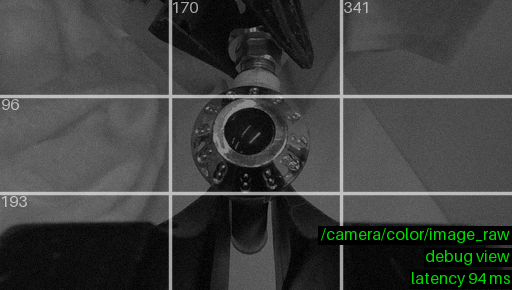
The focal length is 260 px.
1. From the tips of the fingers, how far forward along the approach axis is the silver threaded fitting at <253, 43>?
5.3 cm ahead.
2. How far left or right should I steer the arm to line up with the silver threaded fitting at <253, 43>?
Looks like 0.1 cm right.
